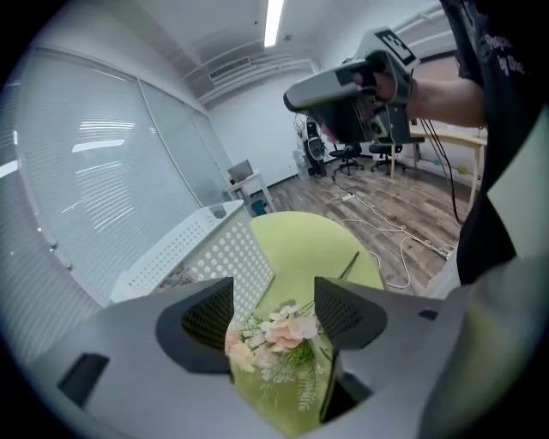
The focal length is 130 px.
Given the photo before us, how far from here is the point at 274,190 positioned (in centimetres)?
347.0

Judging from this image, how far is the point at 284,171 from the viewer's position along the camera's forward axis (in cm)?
365.0

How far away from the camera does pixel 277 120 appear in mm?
3006

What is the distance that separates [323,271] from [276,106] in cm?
400.3

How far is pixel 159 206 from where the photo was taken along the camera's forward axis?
734mm

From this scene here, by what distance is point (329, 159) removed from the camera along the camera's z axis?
343.7 cm

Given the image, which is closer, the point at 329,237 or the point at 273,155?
the point at 329,237

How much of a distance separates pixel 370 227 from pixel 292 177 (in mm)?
2934

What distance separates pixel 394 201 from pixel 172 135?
2752 millimetres

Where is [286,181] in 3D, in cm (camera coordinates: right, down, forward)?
(33.6, -109.2, 382.5)

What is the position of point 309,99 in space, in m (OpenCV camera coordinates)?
(0.037, -0.127, 0.109)

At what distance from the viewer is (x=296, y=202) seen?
235.2 centimetres

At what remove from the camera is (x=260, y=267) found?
0.284 meters

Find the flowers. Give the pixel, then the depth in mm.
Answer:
(279, 330), 202 mm

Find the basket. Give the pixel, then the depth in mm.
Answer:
(198,249), 171 mm

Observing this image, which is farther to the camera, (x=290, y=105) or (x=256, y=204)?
(x=256, y=204)

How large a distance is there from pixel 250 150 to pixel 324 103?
11.854ft

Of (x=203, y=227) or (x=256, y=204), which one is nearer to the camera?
(x=203, y=227)

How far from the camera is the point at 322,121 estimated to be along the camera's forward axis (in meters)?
0.143
